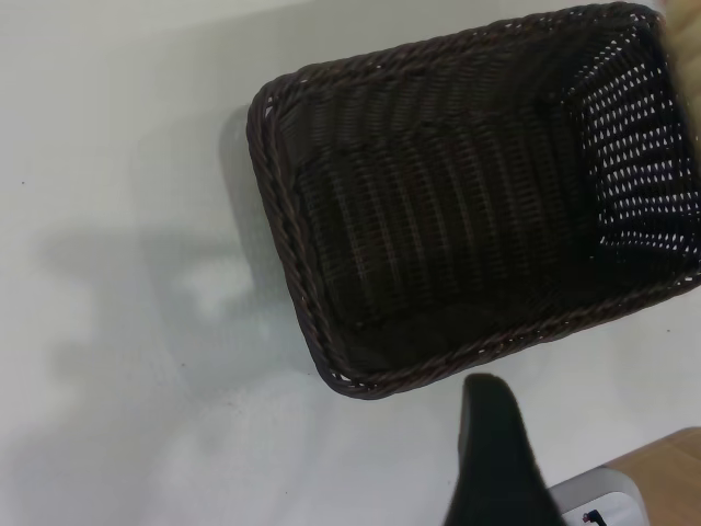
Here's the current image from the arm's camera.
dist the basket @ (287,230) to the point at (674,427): 0.39 m
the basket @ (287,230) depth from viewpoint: 0.39 m
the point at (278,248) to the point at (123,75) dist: 0.18 m
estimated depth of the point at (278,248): 0.39 m
